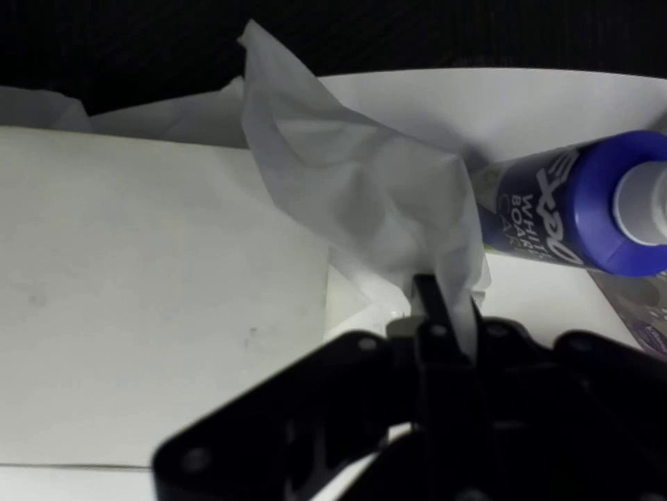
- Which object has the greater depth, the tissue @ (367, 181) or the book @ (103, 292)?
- Between the tissue @ (367, 181) and the book @ (103, 292), the more distant from the lens is the book.
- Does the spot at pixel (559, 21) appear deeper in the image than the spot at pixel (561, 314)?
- Yes
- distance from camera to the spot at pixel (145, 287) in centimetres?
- In this image, the depth of the spot at pixel (145, 287) is roughly 23.6 centimetres.
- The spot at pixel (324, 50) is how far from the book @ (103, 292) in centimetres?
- The 3D distance between the book @ (103, 292) and the spot at pixel (324, 50) comes to 88.3 centimetres.
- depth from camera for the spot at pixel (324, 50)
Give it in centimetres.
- Along the camera's viewing axis, the spot at pixel (324, 50) is 100.9 centimetres out.
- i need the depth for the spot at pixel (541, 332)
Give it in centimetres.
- Looking through the camera, the spot at pixel (541, 332) is about 30.8 centimetres away.
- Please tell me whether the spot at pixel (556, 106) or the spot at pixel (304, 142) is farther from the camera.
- Comparing how far the spot at pixel (556, 106) and the spot at pixel (304, 142) are from the camera, the farther is the spot at pixel (556, 106).
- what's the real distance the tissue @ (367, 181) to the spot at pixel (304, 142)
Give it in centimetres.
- The tissue @ (367, 181) and the spot at pixel (304, 142) sit about 2.8 centimetres from each other.
